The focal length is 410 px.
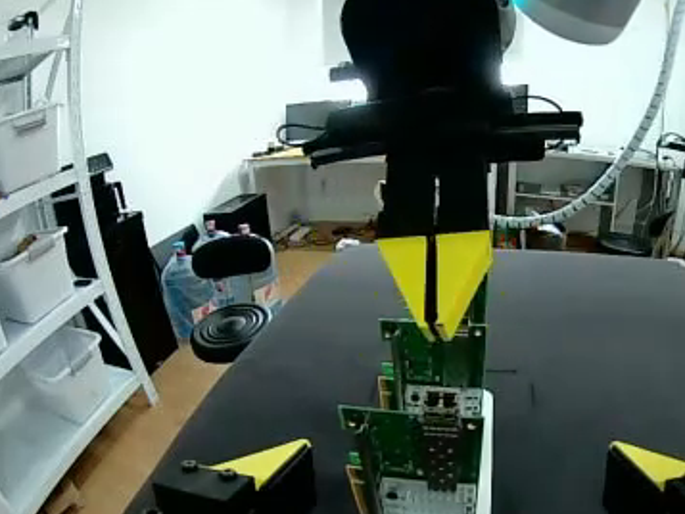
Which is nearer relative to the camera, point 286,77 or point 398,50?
point 398,50

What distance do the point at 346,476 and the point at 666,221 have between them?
1.910 m

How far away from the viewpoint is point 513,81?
253.1cm

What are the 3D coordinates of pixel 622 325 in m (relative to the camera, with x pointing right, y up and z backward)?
(0.361, -0.085, -0.429)

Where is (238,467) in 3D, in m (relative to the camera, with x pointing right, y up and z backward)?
(-0.028, -0.048, -0.085)

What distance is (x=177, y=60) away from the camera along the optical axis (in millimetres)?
2158

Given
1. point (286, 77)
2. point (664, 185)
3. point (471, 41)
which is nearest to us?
point (471, 41)

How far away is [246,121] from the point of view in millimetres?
2899

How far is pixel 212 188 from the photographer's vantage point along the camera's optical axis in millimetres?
2661

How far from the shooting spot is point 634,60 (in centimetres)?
209.4

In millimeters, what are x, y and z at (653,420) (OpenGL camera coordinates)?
(286, -155, -274)

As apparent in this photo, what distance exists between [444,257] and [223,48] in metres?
2.919

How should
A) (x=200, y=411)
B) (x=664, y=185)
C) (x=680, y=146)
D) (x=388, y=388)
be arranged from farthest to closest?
(x=664, y=185), (x=680, y=146), (x=200, y=411), (x=388, y=388)

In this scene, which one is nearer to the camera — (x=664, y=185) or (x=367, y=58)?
(x=367, y=58)

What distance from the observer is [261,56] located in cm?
288.7

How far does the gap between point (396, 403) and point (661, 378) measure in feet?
1.041

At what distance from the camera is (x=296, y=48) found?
3163 millimetres

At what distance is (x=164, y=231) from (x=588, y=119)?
2.912 m

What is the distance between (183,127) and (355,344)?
91.41 inches

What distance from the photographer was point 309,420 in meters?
0.369

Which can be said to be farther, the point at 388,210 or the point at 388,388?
the point at 388,388

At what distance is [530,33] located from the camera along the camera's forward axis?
7.753 feet

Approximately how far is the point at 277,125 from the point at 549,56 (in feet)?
7.162
